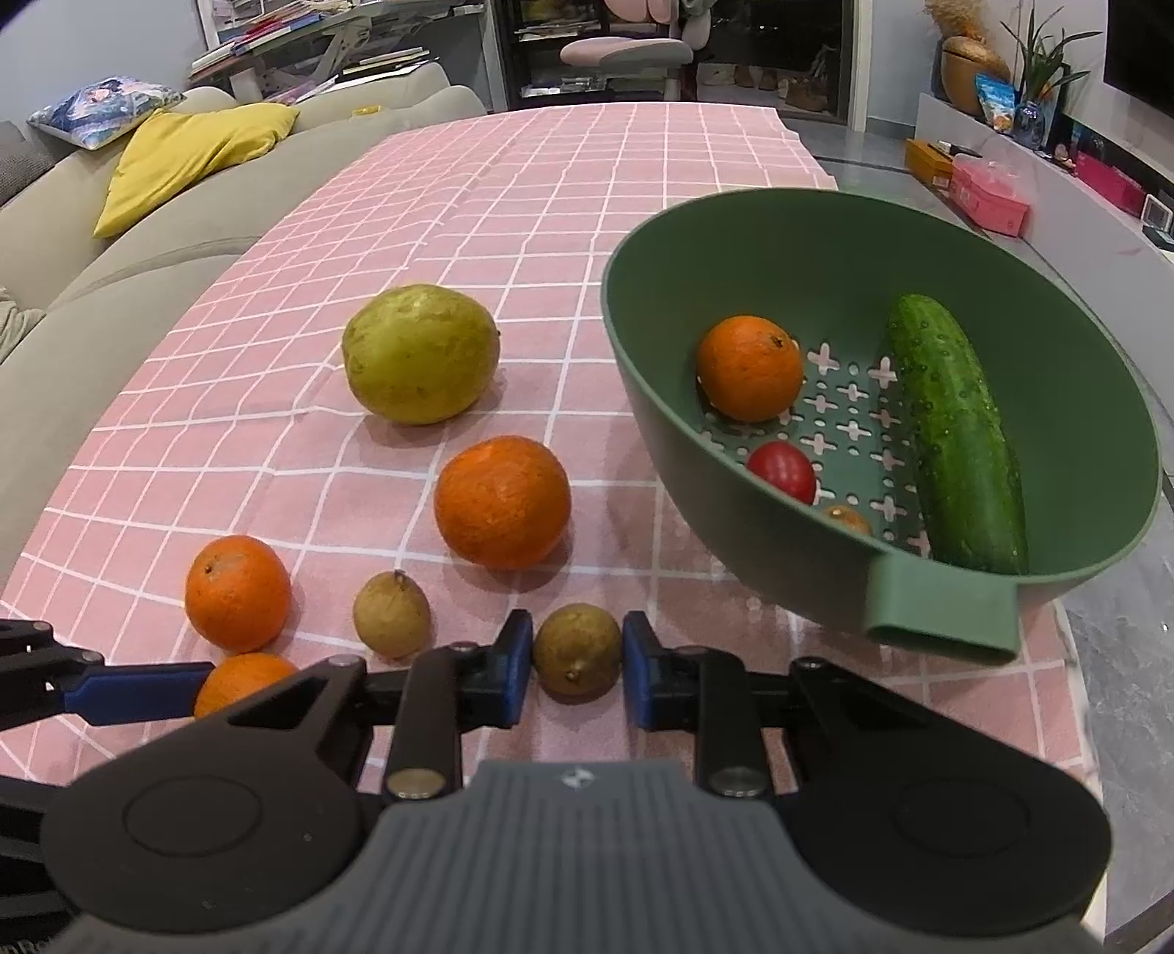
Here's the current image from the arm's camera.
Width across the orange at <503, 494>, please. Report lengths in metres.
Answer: 0.044 metres, roughly.
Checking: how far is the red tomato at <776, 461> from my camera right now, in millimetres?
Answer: Around 179 millimetres.
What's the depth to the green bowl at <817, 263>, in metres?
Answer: About 0.217 metres.
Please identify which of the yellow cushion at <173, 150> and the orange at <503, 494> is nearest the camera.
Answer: The orange is closer.
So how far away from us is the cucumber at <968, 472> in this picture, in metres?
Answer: Its depth is about 0.129 metres.
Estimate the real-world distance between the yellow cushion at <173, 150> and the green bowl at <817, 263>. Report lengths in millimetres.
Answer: About 1289 millimetres, straight-line.
